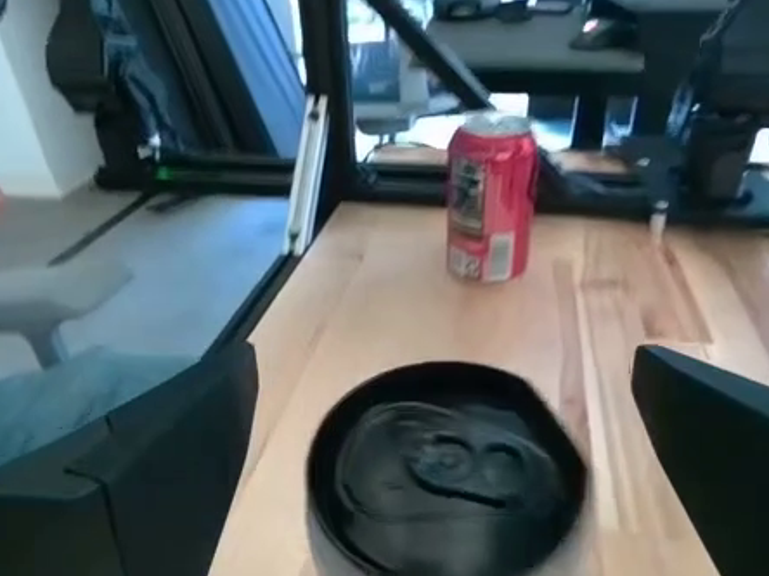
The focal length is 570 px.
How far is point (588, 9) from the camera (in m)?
1.081
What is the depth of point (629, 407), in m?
0.328
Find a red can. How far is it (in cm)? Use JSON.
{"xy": [492, 146], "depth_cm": 38.2}
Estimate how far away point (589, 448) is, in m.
0.302
